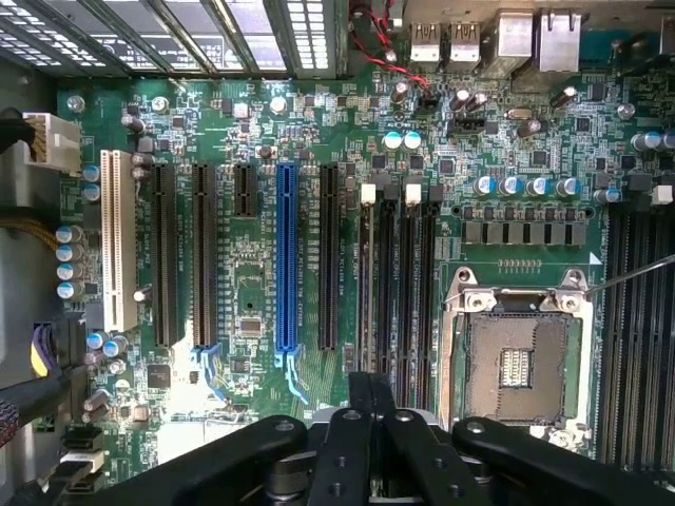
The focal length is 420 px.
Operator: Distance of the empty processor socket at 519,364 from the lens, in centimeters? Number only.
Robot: 21
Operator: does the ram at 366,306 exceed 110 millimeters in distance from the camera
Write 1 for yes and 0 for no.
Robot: 1
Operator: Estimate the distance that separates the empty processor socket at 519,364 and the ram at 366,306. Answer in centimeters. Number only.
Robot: 8
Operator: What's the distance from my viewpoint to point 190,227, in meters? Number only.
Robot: 0.21
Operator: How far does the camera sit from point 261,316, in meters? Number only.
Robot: 0.21
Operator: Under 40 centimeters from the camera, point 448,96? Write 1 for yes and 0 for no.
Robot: 1
